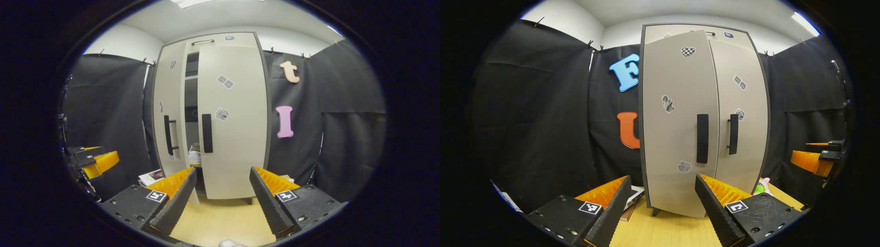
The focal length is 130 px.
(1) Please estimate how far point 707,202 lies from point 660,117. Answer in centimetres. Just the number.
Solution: 30.8
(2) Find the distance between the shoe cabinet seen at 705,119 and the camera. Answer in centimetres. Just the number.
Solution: 30.8
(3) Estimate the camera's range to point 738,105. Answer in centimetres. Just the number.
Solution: 32.6
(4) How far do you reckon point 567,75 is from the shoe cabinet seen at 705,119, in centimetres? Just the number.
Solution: 94.2
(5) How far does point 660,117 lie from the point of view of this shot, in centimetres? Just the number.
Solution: 38.3
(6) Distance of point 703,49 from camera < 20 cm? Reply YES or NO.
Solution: NO.
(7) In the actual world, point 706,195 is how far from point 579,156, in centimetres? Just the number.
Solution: 93.3
